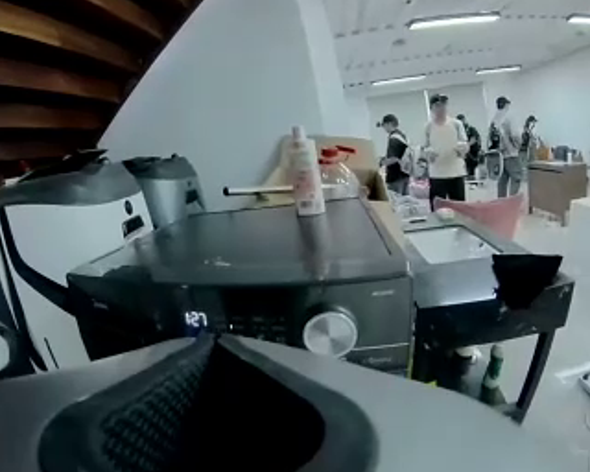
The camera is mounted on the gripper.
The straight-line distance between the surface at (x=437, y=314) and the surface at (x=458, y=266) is 298 mm.
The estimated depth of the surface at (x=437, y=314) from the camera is 780 mm.
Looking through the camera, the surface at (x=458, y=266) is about 992 mm away.
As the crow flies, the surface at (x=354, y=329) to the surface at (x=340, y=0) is 3516 mm.
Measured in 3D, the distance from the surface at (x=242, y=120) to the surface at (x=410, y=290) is 1632 mm.
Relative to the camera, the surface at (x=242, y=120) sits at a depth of 1689 mm.
